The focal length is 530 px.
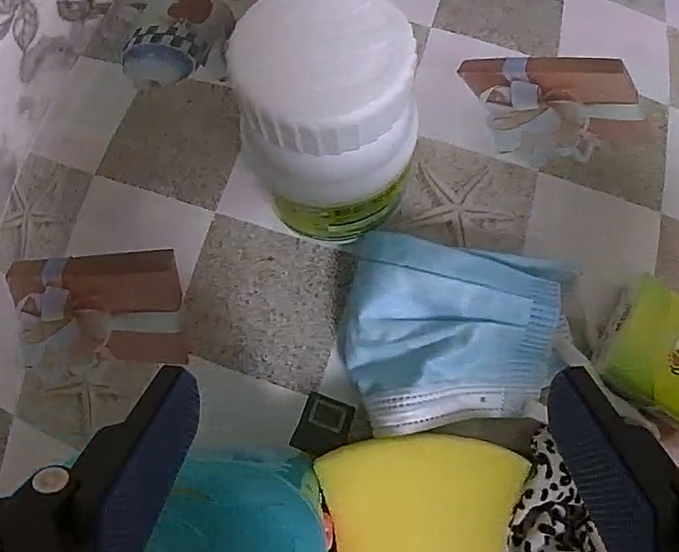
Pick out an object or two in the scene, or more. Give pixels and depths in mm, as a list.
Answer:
- white bottle (326, 109): 122 mm
- blue face mask (450, 340): 186 mm
- green tissue pack (672, 357): 178 mm

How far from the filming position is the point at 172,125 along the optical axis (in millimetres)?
235

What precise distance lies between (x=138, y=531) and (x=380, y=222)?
14.6 centimetres

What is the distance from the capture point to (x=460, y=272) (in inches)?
7.42

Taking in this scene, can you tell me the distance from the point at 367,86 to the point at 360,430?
13.5cm

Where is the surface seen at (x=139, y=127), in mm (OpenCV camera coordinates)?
(-99, -70, 236)

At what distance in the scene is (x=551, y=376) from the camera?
0.189 meters

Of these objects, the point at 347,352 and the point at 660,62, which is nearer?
the point at 347,352

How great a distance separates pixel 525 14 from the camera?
0.241 meters

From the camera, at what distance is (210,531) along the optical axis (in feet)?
0.383

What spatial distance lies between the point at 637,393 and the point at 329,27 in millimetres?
173

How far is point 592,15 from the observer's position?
24.0cm

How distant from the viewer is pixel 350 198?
0.162 meters

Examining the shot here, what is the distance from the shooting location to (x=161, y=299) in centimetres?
21.8

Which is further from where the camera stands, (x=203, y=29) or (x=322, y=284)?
(x=203, y=29)

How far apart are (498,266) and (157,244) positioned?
14.4cm

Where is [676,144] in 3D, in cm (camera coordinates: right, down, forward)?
(17.2, -6.5, 22.2)

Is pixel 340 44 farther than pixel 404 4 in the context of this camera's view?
No
